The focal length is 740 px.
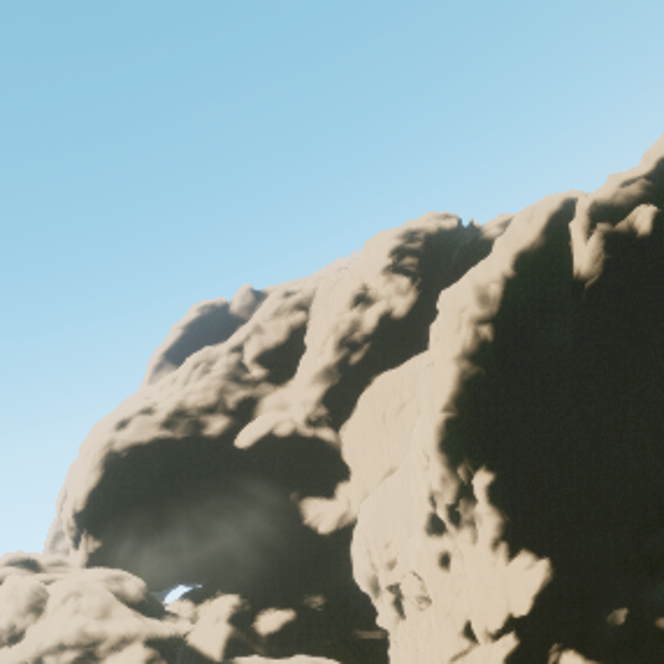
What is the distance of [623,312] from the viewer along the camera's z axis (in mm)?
41235

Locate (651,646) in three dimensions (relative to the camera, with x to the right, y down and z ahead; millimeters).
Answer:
(15699, 16083, 38325)

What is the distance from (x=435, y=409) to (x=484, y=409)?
2680 millimetres

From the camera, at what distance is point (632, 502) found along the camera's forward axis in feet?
147

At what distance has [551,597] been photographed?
4071 cm

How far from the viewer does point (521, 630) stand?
40.7m

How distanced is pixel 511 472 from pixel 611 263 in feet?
38.8

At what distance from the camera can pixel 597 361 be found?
41.8 metres

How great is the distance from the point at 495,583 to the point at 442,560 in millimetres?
7595

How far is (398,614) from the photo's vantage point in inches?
2595

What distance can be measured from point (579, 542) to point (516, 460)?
5555 mm

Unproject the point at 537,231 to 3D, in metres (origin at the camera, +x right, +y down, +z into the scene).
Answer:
(10.70, -4.90, 44.96)

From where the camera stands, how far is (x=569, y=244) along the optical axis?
45.0 m

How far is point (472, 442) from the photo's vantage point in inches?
1729

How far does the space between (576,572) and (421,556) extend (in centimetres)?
1361

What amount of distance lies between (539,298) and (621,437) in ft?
29.5

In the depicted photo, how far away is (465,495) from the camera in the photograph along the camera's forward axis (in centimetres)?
4551

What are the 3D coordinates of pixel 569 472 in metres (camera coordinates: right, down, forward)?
(12.90, 8.31, 43.70)
